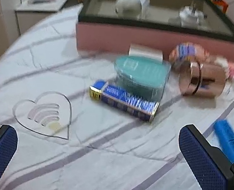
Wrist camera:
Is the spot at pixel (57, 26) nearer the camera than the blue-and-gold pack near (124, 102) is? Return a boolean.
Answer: false
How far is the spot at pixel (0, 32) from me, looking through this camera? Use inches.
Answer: 38.6 inches
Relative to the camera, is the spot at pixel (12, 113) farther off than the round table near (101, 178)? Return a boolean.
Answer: true
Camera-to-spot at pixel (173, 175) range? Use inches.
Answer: 6.6 inches
